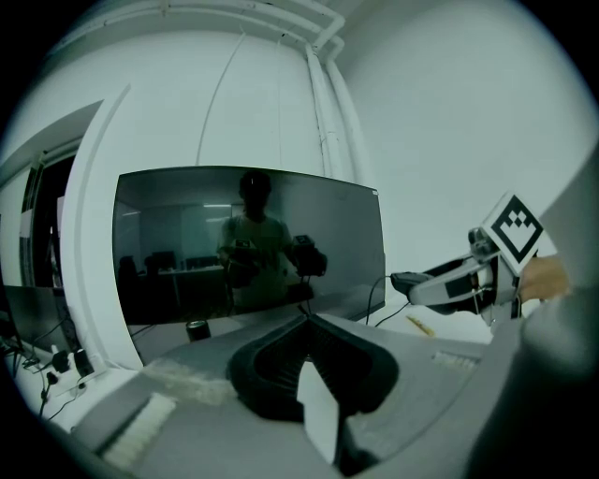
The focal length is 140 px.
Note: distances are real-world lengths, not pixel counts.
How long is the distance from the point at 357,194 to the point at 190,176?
367 mm

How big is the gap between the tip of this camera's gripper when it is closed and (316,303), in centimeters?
18.4

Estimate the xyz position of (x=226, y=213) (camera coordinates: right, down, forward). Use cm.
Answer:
(-12.4, -4.6, 21.1)

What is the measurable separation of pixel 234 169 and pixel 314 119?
2.174ft

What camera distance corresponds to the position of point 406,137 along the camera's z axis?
561 mm

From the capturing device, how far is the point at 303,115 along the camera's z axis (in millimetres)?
568

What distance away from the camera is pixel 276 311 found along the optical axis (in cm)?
24.0

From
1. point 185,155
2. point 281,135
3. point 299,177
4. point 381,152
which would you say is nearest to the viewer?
point 299,177

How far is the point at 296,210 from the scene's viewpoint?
10.49 inches

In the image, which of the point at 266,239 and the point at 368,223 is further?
the point at 368,223

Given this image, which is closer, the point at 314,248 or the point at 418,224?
the point at 314,248

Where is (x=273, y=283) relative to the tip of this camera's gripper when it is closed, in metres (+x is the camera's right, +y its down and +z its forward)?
(-0.060, 0.019, 0.131)

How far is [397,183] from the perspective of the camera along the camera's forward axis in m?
0.657

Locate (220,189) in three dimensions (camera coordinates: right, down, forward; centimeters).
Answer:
(-13.7, -8.8, 20.7)

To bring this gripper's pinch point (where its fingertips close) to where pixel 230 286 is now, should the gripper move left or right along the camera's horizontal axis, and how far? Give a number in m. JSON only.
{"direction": "left", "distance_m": 0.125}

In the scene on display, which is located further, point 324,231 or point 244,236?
point 324,231

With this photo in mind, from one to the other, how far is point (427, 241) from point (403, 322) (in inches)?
15.84

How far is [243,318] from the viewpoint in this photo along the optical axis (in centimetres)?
21.4

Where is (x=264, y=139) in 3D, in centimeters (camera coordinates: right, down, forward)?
(-15.2, -40.3, 47.3)

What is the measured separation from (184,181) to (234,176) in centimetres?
8.4

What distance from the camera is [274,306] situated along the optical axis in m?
0.239

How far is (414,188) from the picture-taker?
1.911ft

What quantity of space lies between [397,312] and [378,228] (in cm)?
38.6

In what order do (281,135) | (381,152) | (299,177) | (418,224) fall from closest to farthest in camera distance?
(299,177)
(281,135)
(418,224)
(381,152)

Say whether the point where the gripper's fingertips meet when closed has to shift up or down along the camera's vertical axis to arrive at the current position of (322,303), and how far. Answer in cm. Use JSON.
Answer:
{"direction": "down", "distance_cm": 7.7}

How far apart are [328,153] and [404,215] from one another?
0.501 m

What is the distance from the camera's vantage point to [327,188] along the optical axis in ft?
0.989
